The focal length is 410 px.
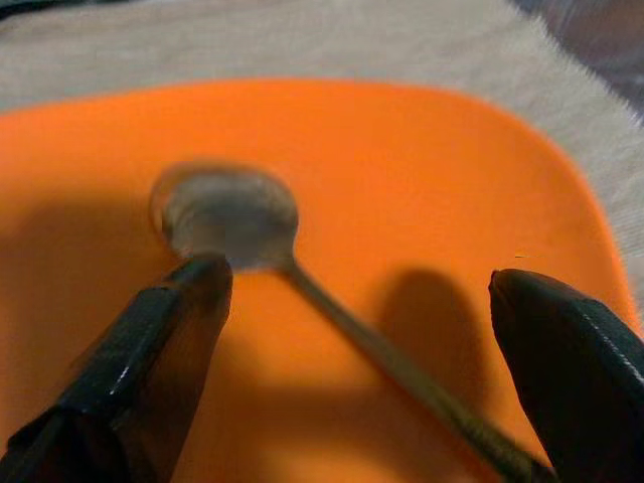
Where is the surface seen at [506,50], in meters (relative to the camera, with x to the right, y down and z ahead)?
(0.090, -0.098, 0.200)

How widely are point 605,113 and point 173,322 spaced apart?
0.189 metres

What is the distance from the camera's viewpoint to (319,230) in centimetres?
13.2

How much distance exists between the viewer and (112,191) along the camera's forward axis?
147 mm

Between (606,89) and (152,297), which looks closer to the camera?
(152,297)

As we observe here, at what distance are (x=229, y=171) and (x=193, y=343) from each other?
87 millimetres

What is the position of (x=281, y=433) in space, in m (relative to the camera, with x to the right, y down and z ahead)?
(-0.010, 0.043, 0.093)

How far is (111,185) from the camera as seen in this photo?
148mm

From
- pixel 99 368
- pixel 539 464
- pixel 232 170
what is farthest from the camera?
pixel 232 170

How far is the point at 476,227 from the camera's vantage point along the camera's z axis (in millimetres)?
127

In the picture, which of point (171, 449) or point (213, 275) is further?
point (213, 275)

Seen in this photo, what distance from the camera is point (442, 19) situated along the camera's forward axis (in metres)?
0.219

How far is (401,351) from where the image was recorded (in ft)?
0.339

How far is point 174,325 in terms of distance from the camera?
6.8cm

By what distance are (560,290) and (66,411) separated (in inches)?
3.41

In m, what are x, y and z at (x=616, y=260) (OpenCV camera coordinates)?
(0.079, 0.003, 0.110)

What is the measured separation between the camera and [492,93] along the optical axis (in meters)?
0.182

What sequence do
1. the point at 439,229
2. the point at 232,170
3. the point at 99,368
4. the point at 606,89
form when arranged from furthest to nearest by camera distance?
the point at 606,89 → the point at 232,170 → the point at 439,229 → the point at 99,368

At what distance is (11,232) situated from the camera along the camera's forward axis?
13.7 centimetres

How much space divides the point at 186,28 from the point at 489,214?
20.1 cm

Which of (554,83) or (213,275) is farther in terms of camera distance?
(554,83)

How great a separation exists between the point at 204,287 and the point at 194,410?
2.4cm

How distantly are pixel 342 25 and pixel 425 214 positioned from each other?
148 mm
